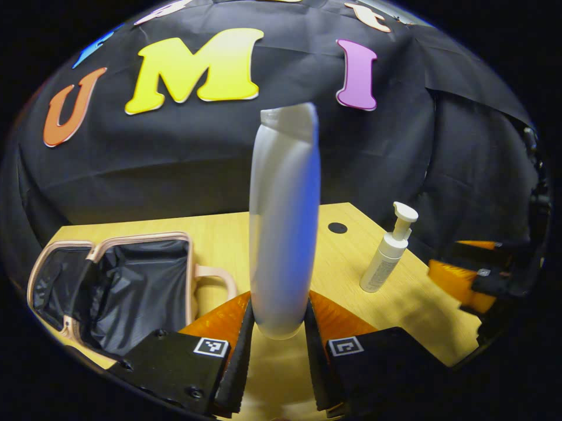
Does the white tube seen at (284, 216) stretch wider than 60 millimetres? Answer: no
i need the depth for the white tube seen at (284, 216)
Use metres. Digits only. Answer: 0.077
